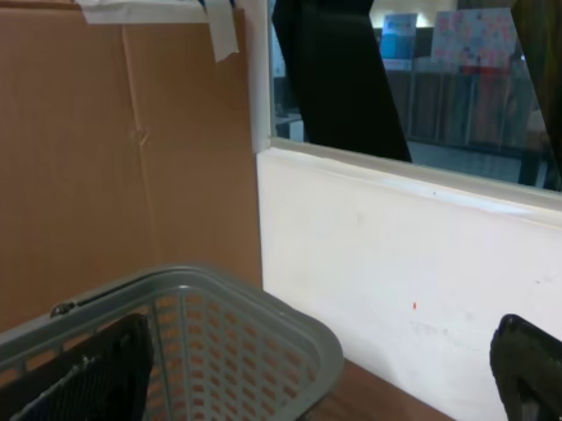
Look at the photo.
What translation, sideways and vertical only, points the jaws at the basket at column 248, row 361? Left 83 millimetres, down 325 millimetres.
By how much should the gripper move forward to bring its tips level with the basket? ~281 millimetres.
